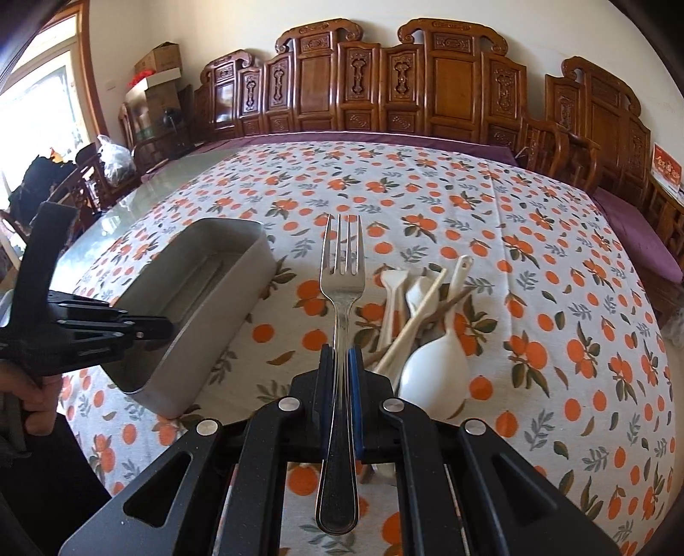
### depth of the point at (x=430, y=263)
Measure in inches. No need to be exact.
Roughly 11 in.

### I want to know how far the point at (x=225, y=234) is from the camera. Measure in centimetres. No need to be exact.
It's about 29 cm away.

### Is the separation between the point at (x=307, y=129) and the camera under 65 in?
Yep

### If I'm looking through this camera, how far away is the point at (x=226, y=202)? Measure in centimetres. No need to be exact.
About 43 cm from the camera.

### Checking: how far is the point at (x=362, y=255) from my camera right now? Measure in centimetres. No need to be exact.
17 cm or so.

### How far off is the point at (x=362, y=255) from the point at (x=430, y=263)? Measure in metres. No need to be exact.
About 0.13 m apart.

